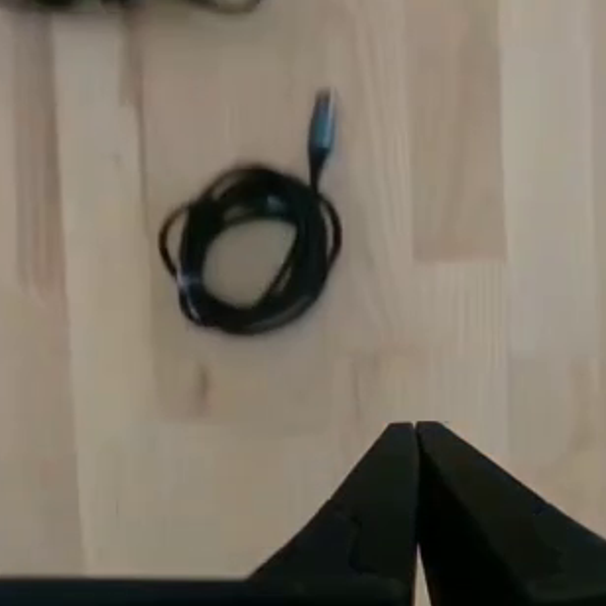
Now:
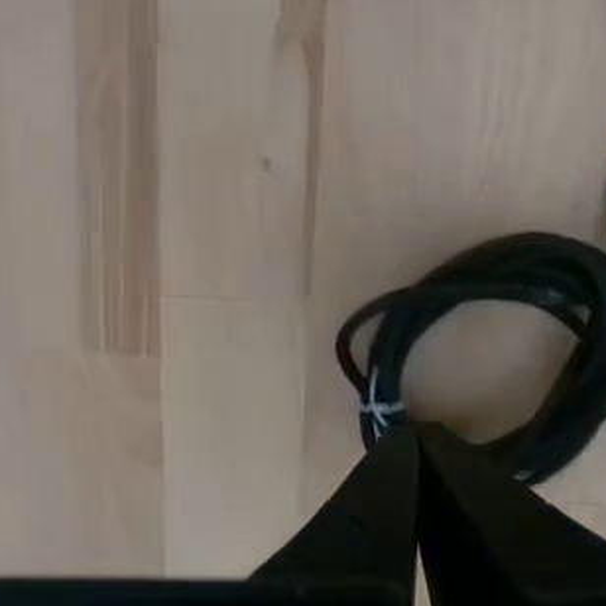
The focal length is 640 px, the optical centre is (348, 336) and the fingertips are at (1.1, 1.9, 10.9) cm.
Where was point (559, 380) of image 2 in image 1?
[289, 258]
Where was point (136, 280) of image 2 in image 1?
[49, 236]
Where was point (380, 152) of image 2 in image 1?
[179, 145]
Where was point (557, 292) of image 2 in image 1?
[276, 200]
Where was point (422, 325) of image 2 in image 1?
[203, 234]
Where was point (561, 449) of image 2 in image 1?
[295, 298]
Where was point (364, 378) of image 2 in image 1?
[175, 267]
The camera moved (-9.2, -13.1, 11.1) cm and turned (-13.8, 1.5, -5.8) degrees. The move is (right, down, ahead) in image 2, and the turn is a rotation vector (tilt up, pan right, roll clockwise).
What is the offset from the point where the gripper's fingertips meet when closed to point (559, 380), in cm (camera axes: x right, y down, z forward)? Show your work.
In image 1: (289, 258)
Lens distortion: small
Without the rotation = (289, 258) rotated by (13.8, -1.5, 5.8) degrees = (285, 86)
Shift in y = 86 - 380 = -294 px
Pixels from centre = 86 - 336 = -250 px
Depth = (focal length * move down - pixels from centre * move ahead) / shift = (640 * (-13.1) - (-250) * 11.1) / (-294) = (-8384 - (-2775)) / (-294) = -5609 / (-294) = 19.1 cm
Right of the camera = (x - centre x) * depth / focal length = (559 - 348) * 19.1 / 640 = 6.3 cm
Down from the camera = (y - centre y) * depth / focal length = (380 - 336) * 19.1 / 640 = 1.3 cm
From the fingertips = (right, down, depth) - fingertips = (6.3, 1.3, 19.1) - (1.1, 1.9, 10.9) = (5.2, -0.6, 8.2) cm
Between the fingers? no
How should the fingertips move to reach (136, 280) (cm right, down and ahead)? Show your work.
In image 1: (49, 236)
Lens distortion: small
Without the rotation = (49, 236) rotated by (13.8, -1.5, 5.8) degrees = (25, 32)
Shift in y = 32 - 280 = -248 px
Pixels from centre = 32 - 336 = -304 px
Depth = (focal length * move down - pixels from centre * move ahead) / shift = (640 * (-13.1) - (-304) * 11.1) / (-248) = (-8384 - (-3374.4)) / (-248) = -5009.6 / (-248) = 20.2 cm
Right of the camera = (x - centre x) * depth / focal length = (136 - 348) * 20.2 / 640 = -6.7 cm
Down from the camera = (y - centre y) * depth / focal length = (280 - 336) * 20.2 / 640 = -1.8 cm
From the fingertips = (right, down, depth) - fingertips = (-6.7, -1.8, 20.2) - (1.1, 1.9, 10.9) = (-7.8, -3.7, 9.3) cm
Between the fingers? no
